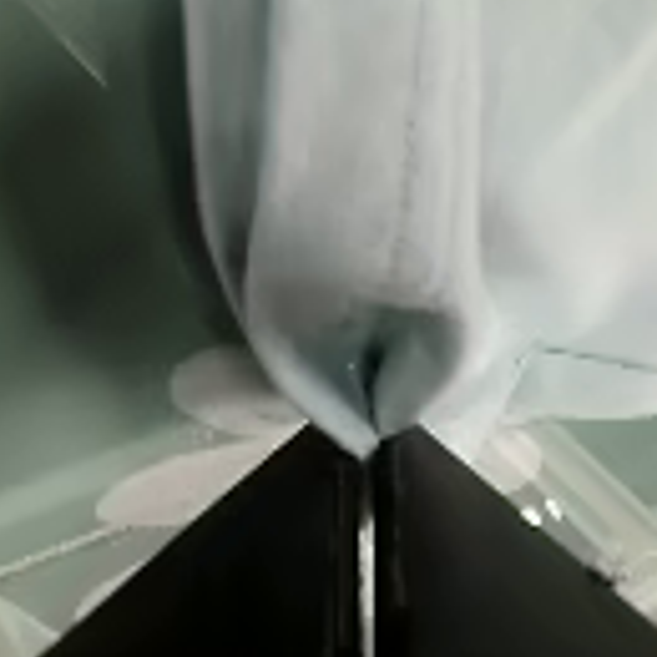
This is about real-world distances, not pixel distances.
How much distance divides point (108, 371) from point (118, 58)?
4.0 cm

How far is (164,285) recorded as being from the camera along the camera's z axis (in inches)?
5.24

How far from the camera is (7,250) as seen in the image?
0.117 m

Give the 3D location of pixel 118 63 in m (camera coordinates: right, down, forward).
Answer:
(-0.019, -0.024, 0.110)

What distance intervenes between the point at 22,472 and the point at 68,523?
1.4cm

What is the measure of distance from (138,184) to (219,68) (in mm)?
14

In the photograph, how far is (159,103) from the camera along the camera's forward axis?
11.6 cm

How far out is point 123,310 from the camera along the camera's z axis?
13.2 centimetres

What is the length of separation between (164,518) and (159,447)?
0.053ft

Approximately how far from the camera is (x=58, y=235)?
0.120 m

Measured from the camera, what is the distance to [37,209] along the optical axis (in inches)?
4.57

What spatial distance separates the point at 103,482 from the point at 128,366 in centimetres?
1.9

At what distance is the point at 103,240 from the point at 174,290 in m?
0.014

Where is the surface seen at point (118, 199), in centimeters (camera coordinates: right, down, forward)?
(-2.1, -1.3, 12.1)

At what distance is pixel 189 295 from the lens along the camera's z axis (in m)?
0.137

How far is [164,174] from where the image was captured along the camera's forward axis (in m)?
0.123

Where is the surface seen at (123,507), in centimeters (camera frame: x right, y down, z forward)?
(-2.6, 2.3, 15.7)

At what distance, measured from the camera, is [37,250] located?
0.119m
